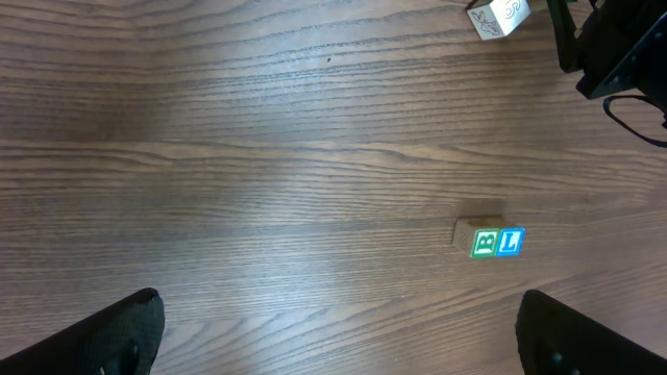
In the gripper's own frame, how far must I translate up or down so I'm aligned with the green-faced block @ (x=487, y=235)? Move the gripper 11.3 cm down.
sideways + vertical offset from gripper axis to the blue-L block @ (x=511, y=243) Shift 17.6 cm to the right and 12.4 cm down.
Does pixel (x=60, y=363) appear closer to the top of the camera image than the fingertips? Nope.
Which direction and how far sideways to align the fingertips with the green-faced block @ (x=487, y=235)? Should be 14.8 cm to the right.
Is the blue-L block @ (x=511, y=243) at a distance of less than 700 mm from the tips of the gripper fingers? Yep
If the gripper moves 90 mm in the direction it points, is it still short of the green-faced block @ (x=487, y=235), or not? Yep
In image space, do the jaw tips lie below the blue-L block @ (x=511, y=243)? Yep.
